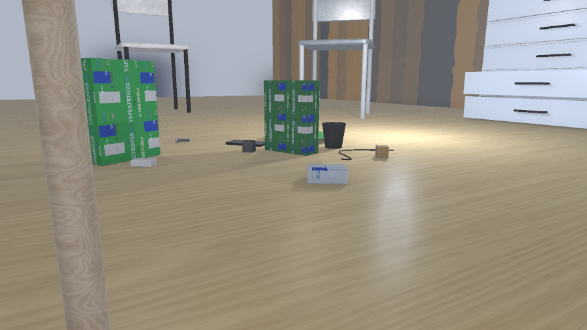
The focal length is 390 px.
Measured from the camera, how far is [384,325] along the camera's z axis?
0.36 m

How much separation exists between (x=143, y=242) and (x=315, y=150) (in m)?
0.73

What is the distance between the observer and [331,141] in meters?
1.28

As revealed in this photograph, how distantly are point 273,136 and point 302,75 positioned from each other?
122.6cm

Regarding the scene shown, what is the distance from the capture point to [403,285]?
1.403 feet

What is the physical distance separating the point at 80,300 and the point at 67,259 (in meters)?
0.03

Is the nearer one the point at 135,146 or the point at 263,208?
the point at 263,208

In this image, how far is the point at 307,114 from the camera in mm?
1139

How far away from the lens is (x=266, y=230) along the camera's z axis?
0.58m

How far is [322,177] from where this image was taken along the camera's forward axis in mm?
845

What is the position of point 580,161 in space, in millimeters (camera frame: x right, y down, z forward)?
(813, -10, 1096)

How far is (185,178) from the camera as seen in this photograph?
89.3 cm

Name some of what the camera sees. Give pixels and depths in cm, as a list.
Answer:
- block [143,162]: 100.8 cm
- cube [249,146]: 121.6 cm
- box [291,116]: 117.3 cm
- cup [333,134]: 127.2 cm

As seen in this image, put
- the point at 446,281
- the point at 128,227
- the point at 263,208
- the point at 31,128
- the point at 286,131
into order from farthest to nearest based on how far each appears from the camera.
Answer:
the point at 31,128, the point at 286,131, the point at 263,208, the point at 128,227, the point at 446,281

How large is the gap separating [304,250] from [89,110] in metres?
0.78

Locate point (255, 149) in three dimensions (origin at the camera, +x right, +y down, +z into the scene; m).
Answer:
(-0.121, -0.050, 1.248)

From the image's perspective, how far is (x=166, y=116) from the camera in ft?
7.94

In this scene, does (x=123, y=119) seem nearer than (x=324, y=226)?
No
